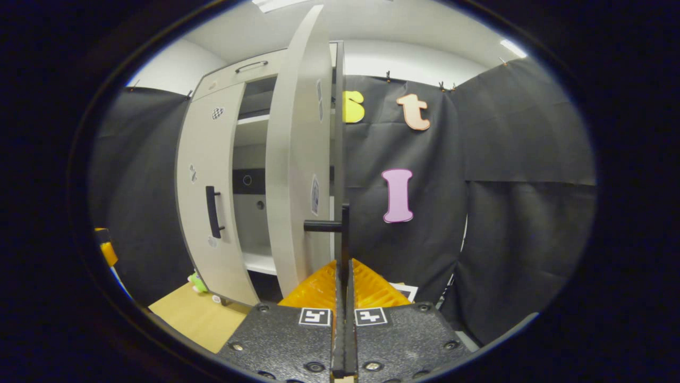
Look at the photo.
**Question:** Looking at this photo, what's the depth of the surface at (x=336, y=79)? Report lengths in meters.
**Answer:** 0.307

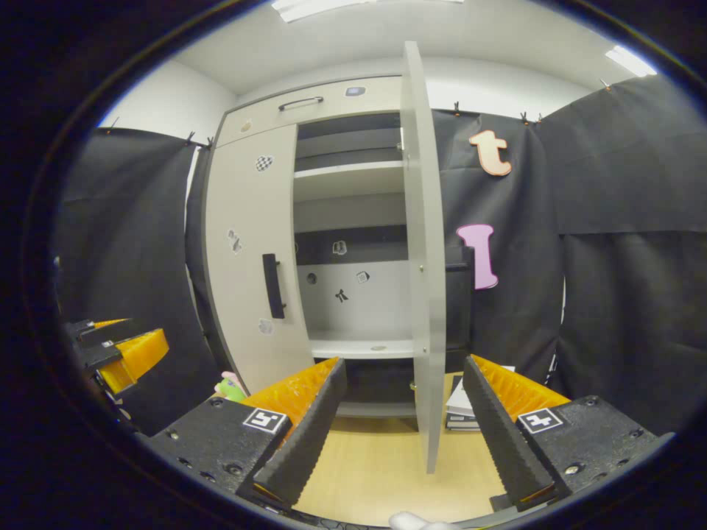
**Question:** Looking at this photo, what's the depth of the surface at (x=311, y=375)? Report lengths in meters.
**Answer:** 0.125

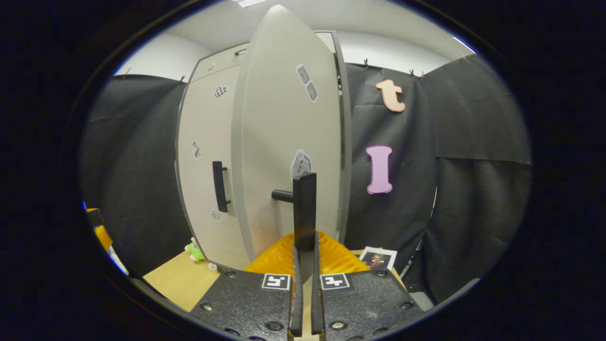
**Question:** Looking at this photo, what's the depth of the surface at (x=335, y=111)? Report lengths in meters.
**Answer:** 0.276

